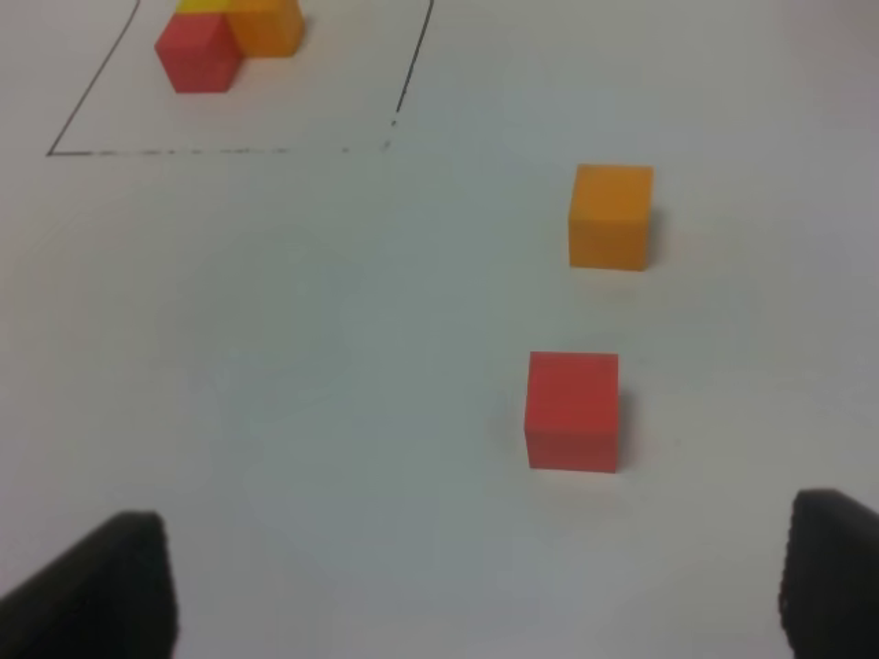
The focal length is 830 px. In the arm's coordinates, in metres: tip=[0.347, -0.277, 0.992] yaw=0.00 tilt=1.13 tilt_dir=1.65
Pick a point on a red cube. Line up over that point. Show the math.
Red cube: at (573, 409)
Spot straight below the gripper: below the picture
Error right in the picture ≈ 0.032 m
Error up in the picture ≈ 0.157 m
Picture right, in the arm's axes = (cos(yaw), sin(yaw)) = (cos(0.00), sin(0.00)) = (1.000, 0.000)
Picture up, in the arm's axes = (-sin(yaw), cos(yaw)) = (0.000, 1.000)
Move = error right * picture right + error up * picture up = 0.032 * (1.000, 0.000) + 0.157 * (0.000, 1.000) = (0.032, 0.157) m
Target = tip + move = (0.347, -0.277) + (0.032, 0.157) = (0.379, -0.120) m
Length of the move = sqrt(0.032^2 + 0.157^2) = 0.160 m
Lined up before the move (within 0.02 m)? 0.160 >= 0.02, so no
